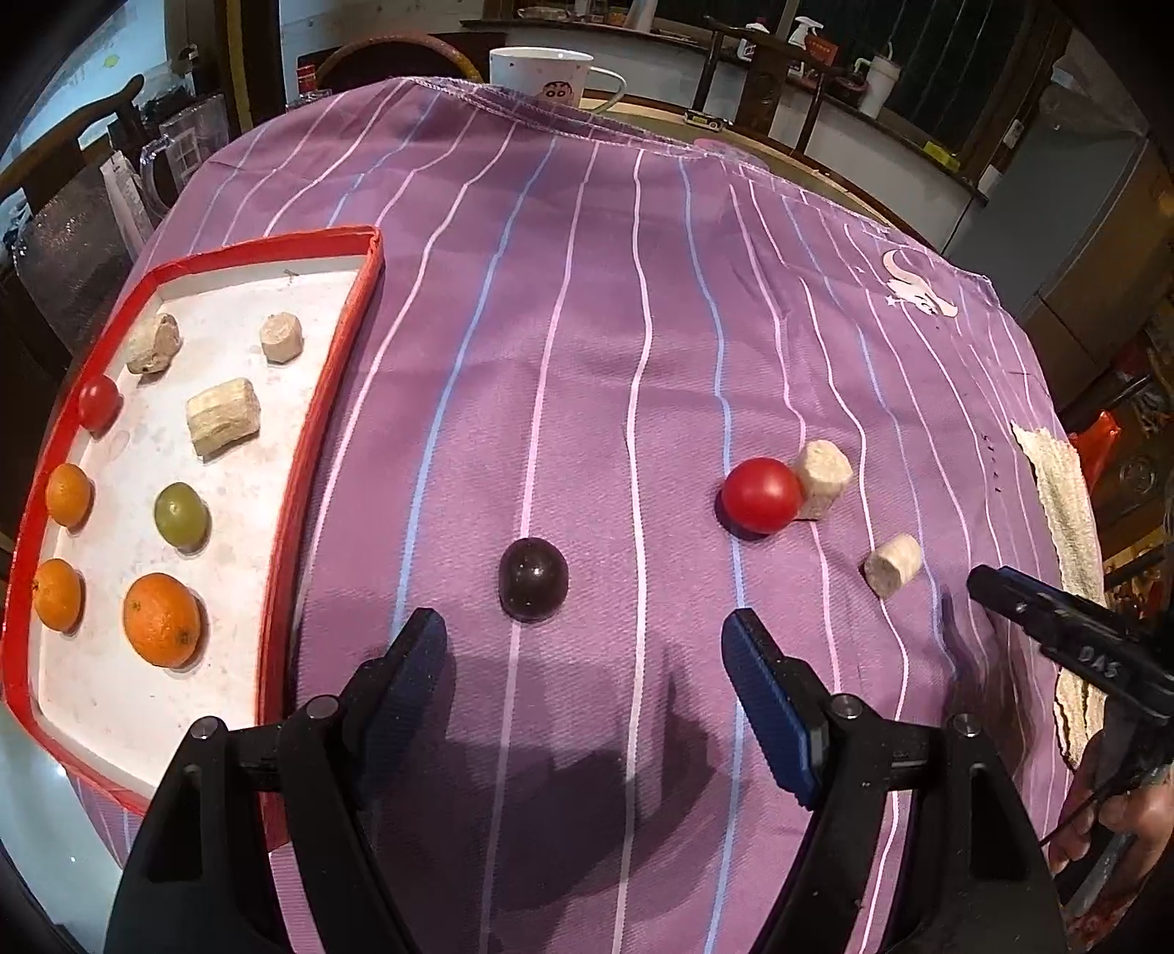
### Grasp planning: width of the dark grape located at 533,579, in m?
Just about 0.024 m.

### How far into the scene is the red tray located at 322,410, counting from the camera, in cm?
That's 15.6 cm.

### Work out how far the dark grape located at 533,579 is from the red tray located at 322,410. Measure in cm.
~10.8 cm

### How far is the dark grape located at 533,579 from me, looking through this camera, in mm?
The depth is 142 mm.

